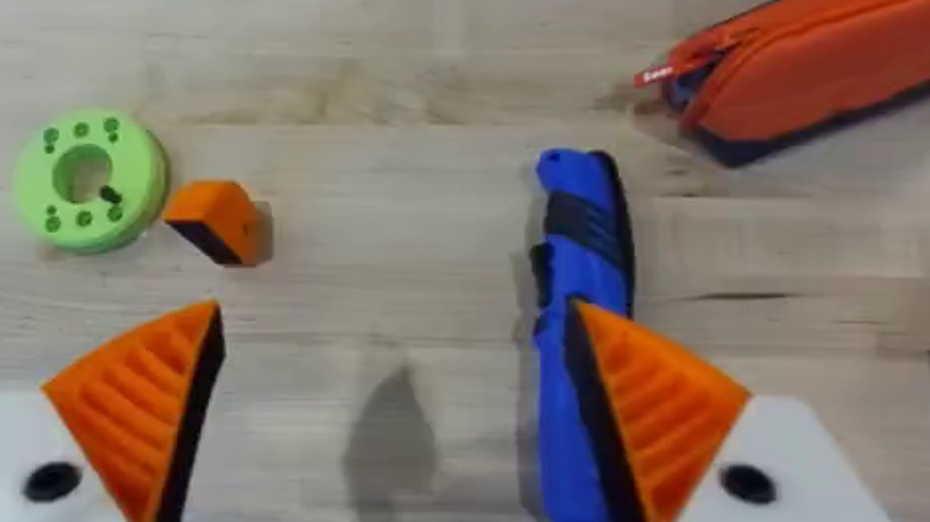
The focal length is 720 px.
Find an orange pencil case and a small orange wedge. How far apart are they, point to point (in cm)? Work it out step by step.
Orange pencil case: at (856, 50), depth: about 34.7 cm
Small orange wedge: at (215, 221), depth: about 36.2 cm
Difference in the image plane: about 32.3 cm
Depth difference = 36.2 - 34.7 = 1.5 cm
Total distance = sqrt(difference in the image plane^2 + depth difference^2) = sqrt(32.3^2 + 1.5^2) = 32.3 cm
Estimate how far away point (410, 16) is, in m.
0.459
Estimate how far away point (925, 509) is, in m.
0.372
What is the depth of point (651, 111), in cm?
43.2
